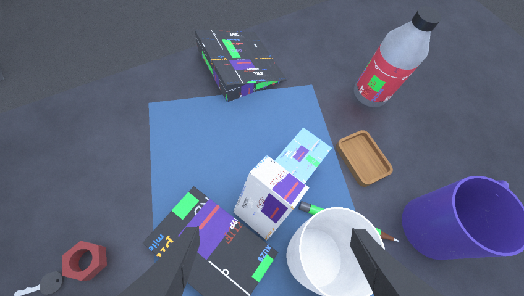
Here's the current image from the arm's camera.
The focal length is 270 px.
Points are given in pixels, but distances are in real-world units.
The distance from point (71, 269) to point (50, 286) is 36 millimetres.
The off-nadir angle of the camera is 26°.
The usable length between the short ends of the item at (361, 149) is 72 millimetres.
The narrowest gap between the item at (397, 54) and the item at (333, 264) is 228 millimetres.
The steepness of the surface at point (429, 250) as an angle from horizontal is 90°.
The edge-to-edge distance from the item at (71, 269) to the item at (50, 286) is 10 millimetres.
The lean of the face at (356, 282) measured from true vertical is 2°.
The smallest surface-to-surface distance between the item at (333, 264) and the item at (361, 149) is 89 millimetres.
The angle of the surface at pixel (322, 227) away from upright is 6°.
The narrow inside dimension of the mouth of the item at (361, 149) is 49 millimetres.
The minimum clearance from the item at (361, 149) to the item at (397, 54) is 61 millimetres.
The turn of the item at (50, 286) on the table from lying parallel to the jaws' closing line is 19°.
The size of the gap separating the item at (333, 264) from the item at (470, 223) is 95 millimetres.
